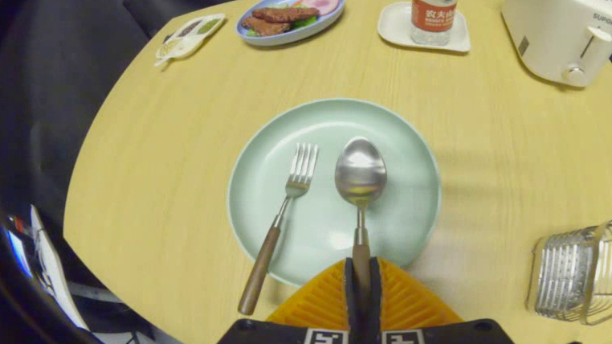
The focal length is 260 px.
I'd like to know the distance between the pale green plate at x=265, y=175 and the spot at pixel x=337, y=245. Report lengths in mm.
114 millimetres.

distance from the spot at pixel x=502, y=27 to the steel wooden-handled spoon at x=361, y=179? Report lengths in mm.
417 millimetres.

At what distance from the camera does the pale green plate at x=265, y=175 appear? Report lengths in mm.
282 millimetres.

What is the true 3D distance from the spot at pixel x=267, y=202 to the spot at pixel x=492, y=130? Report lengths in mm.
267 millimetres.

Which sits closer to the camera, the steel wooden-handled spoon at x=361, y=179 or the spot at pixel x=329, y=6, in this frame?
The steel wooden-handled spoon at x=361, y=179.

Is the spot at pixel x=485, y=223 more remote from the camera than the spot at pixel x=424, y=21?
No.

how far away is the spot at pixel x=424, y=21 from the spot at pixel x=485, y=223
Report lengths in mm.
295 millimetres.

